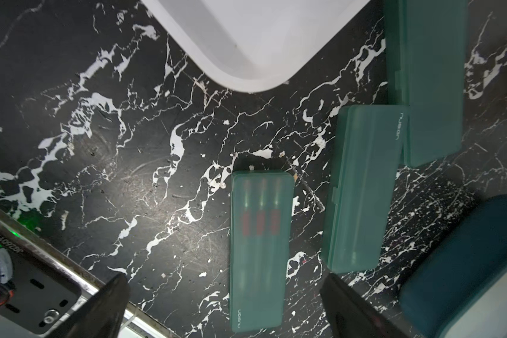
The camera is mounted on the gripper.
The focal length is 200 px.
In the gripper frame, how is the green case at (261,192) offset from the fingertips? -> 1.5 inches right, then 1.1 inches down, then 4.7 inches forward.
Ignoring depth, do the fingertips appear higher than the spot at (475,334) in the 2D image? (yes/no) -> Yes.
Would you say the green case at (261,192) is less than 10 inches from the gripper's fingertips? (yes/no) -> Yes.
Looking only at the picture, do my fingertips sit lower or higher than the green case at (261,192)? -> Lower.
